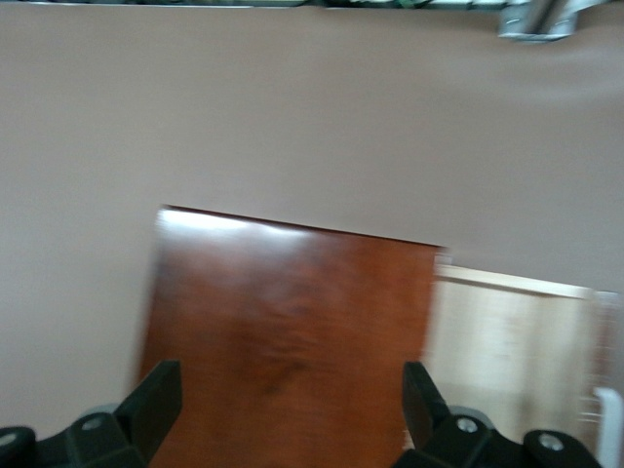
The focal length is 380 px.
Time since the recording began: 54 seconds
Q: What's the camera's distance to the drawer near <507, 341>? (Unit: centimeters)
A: 36.6 centimeters
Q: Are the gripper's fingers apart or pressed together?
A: Apart
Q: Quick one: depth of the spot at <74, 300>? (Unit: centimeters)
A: 62.8 centimeters
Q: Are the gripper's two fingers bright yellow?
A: No, the gripper's two fingers are black.
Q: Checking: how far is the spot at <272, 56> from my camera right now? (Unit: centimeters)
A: 58.1 centimeters
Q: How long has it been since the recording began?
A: 54 seconds
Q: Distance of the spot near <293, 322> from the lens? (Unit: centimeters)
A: 31.9 centimeters
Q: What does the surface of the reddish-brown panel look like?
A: It has a glossy, dark-mottled wood finish with a bright reflection near its top edge.
